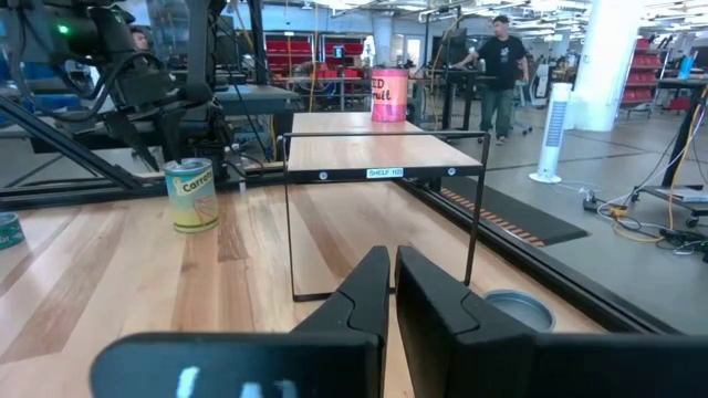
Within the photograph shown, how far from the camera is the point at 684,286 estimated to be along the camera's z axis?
1.734 meters

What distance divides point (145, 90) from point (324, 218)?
309 mm

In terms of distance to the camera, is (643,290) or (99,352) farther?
(643,290)

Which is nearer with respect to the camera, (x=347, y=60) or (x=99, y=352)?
(x=99, y=352)

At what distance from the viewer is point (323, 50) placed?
12.972ft

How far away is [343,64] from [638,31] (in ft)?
11.255

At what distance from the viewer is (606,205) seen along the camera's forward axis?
262.5 centimetres

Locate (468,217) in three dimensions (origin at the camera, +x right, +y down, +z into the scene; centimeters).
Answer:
(17.1, 2.4, 56.8)

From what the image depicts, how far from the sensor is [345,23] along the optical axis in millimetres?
3969

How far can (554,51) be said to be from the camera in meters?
4.416

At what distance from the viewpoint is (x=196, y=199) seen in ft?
1.731

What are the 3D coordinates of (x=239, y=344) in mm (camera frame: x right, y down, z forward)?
(-11, 14, 34)

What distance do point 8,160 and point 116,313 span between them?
4.105 metres

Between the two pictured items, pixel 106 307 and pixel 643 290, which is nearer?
pixel 106 307

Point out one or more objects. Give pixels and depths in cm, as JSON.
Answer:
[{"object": "sloping shelf", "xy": [381, 155], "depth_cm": 39.9}]

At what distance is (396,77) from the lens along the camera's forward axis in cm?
55.0

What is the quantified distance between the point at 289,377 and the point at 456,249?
19.38 inches

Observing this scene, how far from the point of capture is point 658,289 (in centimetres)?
171.7
